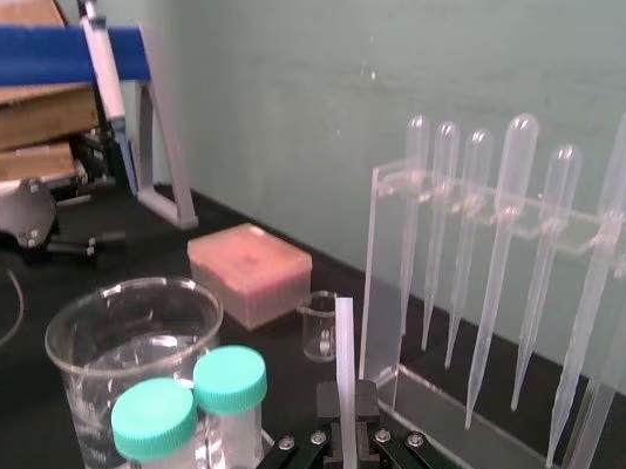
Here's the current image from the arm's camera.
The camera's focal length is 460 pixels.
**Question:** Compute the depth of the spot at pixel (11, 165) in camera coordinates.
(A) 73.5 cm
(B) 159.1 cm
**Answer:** (B)

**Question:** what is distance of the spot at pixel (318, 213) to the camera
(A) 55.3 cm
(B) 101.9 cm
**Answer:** (B)

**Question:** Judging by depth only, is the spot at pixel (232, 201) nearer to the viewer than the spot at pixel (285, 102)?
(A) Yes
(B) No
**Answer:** (B)

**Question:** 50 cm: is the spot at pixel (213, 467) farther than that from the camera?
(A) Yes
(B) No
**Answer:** (B)

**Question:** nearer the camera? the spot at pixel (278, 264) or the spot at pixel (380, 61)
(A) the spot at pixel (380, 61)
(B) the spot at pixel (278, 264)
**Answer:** (B)

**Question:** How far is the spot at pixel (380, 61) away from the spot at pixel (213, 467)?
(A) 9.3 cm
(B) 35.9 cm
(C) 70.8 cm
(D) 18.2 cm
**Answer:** (C)

